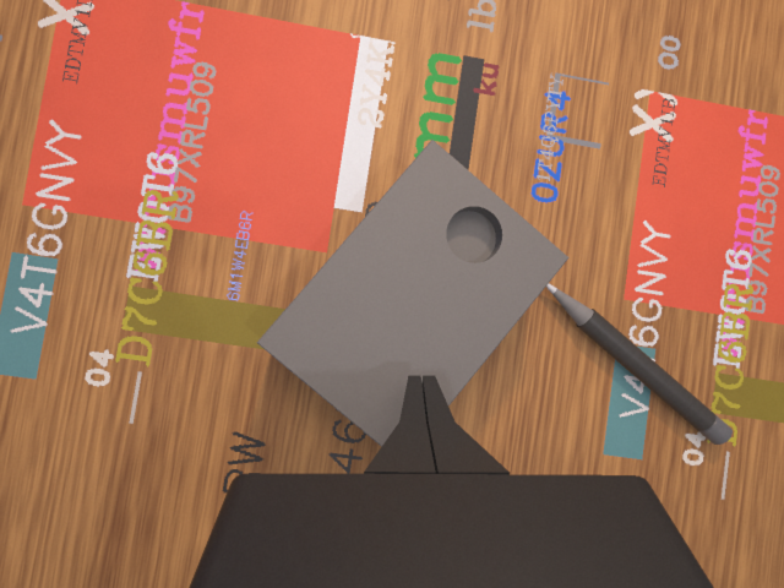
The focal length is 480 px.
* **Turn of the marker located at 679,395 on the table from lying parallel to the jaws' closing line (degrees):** 40 degrees
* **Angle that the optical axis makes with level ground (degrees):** 85 degrees
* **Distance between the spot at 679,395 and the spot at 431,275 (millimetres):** 145 millimeters
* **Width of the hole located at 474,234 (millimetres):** 23 millimeters
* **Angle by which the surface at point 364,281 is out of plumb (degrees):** 90 degrees
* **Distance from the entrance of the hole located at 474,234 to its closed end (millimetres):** 9 millimeters
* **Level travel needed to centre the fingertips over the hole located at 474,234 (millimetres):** 63 millimeters
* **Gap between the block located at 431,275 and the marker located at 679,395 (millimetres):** 9 millimeters
